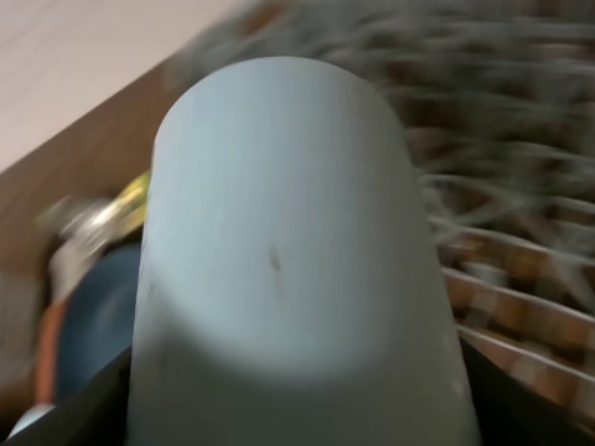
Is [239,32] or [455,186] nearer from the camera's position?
[455,186]

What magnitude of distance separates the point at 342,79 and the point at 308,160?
28mm

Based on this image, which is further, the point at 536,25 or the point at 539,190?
the point at 536,25

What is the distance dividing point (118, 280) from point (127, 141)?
212mm

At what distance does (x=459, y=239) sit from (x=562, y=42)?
17.4cm

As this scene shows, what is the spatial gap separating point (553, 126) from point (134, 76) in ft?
1.792

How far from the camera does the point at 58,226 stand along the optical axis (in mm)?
587

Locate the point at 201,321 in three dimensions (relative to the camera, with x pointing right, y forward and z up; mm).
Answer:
(-15, 63, -15)

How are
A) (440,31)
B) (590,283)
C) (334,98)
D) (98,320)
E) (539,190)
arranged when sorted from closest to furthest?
(334,98) → (590,283) → (539,190) → (440,31) → (98,320)

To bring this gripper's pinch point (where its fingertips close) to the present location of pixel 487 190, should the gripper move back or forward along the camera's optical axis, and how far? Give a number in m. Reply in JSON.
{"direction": "forward", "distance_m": 0.216}

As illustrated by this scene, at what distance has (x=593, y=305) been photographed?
0.261 m

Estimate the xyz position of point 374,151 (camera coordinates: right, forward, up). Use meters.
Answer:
(0.016, 0.082, 0.015)

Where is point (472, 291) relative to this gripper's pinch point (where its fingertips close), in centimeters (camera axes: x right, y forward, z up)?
(13.1, 20.6, -1.8)

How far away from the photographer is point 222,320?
0.062 metres

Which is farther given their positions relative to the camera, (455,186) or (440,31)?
(440,31)

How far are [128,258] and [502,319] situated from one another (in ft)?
1.210

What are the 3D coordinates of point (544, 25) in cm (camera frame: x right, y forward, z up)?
(19.9, 31.6, 15.9)

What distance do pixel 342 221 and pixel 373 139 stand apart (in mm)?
25

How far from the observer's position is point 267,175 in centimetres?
7.2

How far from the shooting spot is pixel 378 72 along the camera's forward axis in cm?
38.4

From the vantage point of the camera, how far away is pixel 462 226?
31.4 centimetres

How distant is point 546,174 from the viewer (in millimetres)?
293

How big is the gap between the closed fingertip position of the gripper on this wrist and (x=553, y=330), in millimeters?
250

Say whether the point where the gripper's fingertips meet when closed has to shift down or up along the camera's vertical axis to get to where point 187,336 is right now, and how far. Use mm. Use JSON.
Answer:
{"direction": "up", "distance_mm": 17}

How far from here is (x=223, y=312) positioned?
6.2 cm

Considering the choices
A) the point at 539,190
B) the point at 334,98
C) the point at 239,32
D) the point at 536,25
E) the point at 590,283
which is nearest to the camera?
the point at 334,98

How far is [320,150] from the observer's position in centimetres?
7.5
